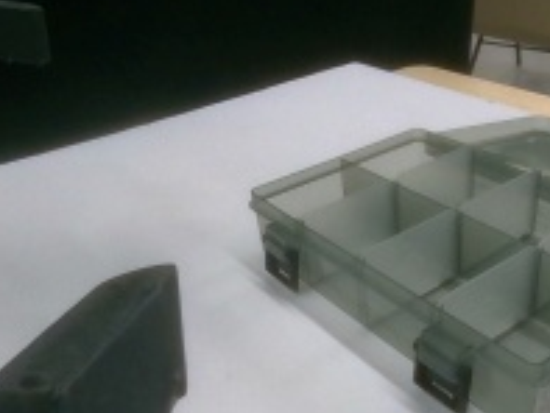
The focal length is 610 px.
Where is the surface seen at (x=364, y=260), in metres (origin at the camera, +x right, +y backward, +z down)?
(0.039, -0.261, 0.024)

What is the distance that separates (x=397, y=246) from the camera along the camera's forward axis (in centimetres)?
27.7

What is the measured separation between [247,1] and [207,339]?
82.0 centimetres

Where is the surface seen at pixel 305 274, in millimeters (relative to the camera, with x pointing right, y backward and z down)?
(17, -316, 36)

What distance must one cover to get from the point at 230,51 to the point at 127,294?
98.5 cm

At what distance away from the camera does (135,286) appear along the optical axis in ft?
0.268

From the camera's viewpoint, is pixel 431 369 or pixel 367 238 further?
pixel 367 238

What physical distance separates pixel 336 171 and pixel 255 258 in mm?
71

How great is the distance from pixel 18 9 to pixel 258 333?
0.176 metres

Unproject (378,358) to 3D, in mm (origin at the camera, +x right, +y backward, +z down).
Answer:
(47, -268, 69)

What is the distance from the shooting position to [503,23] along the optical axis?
1919 millimetres

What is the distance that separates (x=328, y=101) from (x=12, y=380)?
54.0 cm

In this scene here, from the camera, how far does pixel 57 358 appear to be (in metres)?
0.063

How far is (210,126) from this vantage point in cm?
55.9

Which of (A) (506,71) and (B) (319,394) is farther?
(A) (506,71)

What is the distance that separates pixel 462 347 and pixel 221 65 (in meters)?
0.869

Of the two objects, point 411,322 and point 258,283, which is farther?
point 258,283

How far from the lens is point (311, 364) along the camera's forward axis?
27.1 centimetres

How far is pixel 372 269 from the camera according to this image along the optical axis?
25.6 cm

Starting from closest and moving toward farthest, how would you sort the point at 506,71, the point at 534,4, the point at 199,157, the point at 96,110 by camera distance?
the point at 199,157
the point at 96,110
the point at 534,4
the point at 506,71

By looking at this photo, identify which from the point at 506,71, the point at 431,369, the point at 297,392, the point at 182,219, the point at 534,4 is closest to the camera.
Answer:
the point at 431,369

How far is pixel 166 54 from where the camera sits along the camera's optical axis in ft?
3.138

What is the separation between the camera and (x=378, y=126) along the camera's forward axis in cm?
51.6
